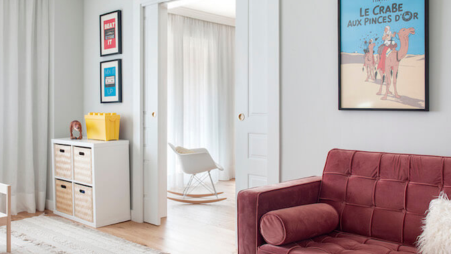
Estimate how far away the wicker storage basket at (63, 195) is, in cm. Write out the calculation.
Edges: (63, 180), (64, 213)
Actual size: about 34.8 cm
Apparent size = sqrt((64 - 63)^2 + (213 - 180)^2) = 33 px
Focal length: about 420 px
Distance from the camera = focal length * actual size / apparent size = 420 * 34.8 / 33 = 442.9 cm
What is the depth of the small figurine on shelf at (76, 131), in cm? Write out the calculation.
Edges: (75, 120), (76, 139)
Actual size: about 21.0 cm
Apparent size = sqrt((76 - 75)^2 + (139 - 120)^2) = 19 px
Distance from the camera = focal length * actual size / apparent size = 420 * 21.0 / 19 = 464.2 cm
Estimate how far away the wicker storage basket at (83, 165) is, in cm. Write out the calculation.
Edges: (83, 147), (83, 183)
Actual size: about 35.0 cm
Apparent size = 183 - 147 = 36 px
Distance from the camera = focal length * actual size / apparent size = 420 * 35.0 / 36 = 408.3 cm
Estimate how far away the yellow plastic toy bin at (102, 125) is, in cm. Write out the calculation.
Edges: (85, 126), (119, 126)
Actual size: about 34.5 cm
Apparent size = 119 - 85 = 34 px
Distance from the camera = focal length * actual size / apparent size = 420 * 34.5 / 34 = 426.2 cm
